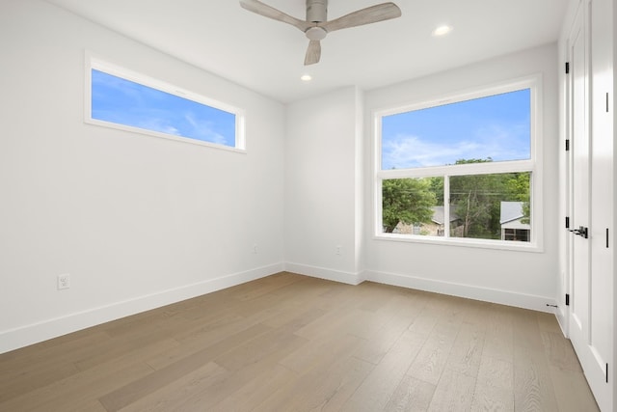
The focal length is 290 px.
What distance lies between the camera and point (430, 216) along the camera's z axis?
3.76 metres

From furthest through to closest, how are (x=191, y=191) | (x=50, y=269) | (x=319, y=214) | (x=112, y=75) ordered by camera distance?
(x=319, y=214)
(x=191, y=191)
(x=112, y=75)
(x=50, y=269)

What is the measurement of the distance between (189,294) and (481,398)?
294cm

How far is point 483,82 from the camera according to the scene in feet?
10.8

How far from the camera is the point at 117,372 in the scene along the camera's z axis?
6.27 ft

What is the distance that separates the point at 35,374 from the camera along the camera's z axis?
1.89m

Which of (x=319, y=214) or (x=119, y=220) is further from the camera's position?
(x=319, y=214)

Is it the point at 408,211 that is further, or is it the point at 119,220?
the point at 408,211

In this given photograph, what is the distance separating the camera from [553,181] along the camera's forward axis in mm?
2918

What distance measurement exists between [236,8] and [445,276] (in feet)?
11.7

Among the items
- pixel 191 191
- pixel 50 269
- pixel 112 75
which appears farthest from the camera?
pixel 191 191

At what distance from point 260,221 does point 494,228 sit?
3.03 m

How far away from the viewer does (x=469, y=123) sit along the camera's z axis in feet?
11.4

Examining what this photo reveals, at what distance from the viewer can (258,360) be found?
2.07m

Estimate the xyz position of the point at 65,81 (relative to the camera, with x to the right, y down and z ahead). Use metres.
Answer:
(-2.07, -1.06, 2.47)

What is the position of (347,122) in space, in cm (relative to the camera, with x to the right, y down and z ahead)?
(54, -117, 404)

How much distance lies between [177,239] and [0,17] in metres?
2.26

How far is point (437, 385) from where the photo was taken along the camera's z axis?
178cm

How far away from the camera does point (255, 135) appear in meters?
4.25

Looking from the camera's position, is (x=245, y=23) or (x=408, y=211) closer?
(x=245, y=23)

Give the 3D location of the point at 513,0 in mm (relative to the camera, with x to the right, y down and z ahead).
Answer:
(1628, -1632, 2301)

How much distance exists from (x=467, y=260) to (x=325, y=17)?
2944 mm

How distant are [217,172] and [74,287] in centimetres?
187
